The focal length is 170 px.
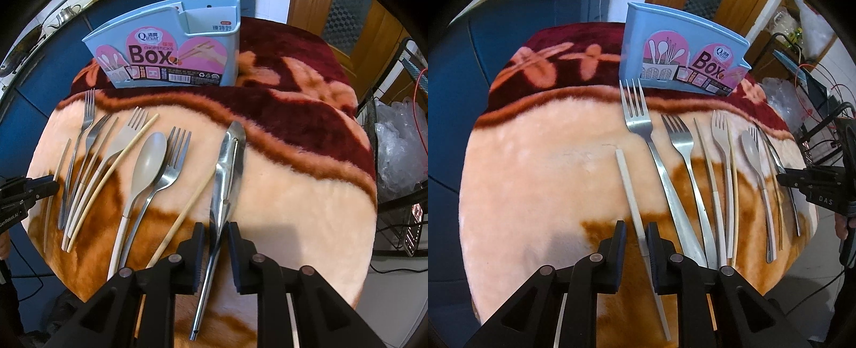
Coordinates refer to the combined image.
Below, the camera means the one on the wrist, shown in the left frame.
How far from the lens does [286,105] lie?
5.64 inches

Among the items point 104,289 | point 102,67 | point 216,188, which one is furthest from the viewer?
point 102,67

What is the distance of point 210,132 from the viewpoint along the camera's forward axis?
0.144 metres

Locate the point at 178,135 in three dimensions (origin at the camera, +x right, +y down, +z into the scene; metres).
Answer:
(-0.031, -0.044, 0.135)

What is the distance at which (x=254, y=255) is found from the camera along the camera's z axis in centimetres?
7.8

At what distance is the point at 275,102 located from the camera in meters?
0.145

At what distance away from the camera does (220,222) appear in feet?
0.377

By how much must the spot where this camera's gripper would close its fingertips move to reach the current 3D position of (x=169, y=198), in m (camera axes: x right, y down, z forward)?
(-0.038, -0.026, 0.002)

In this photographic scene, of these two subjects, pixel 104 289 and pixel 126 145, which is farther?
pixel 126 145

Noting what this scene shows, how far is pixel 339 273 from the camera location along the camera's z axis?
0.100 m

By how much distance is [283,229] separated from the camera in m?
0.118

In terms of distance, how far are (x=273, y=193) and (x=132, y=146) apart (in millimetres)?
139

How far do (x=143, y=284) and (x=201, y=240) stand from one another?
0.045m

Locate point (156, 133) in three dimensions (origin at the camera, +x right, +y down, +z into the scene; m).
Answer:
(-0.051, -0.048, 0.136)

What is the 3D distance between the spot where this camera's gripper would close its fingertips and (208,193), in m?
0.032

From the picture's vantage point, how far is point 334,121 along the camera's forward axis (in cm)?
13.6

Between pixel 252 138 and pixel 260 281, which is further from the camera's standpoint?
pixel 252 138

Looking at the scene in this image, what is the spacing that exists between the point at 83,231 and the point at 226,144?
17.1 cm

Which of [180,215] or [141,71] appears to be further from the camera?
[141,71]

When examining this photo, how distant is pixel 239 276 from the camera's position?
2.77 inches

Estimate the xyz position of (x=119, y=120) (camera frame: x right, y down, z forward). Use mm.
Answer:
(-113, -78, 159)

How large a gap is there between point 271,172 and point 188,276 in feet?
0.332

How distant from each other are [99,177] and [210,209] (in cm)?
11.9

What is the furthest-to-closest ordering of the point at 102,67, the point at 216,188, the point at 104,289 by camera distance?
1. the point at 102,67
2. the point at 216,188
3. the point at 104,289

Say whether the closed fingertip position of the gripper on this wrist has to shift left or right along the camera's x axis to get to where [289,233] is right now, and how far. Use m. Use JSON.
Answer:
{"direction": "right", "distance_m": 0.058}

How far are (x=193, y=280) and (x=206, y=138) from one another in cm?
11.5

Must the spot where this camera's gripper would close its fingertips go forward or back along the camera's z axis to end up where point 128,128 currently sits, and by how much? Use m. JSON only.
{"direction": "forward", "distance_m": 0.021}
